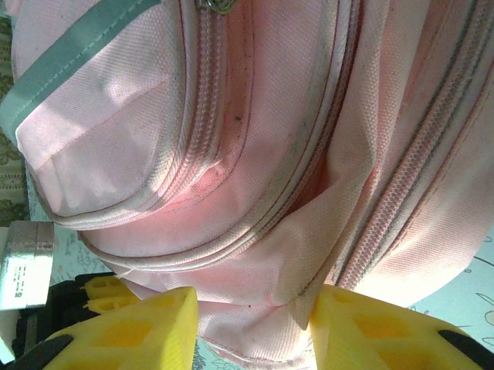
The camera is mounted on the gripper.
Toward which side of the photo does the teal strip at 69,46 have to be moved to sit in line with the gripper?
right
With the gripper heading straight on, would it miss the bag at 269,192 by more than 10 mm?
Yes
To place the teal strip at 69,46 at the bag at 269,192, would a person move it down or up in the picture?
down
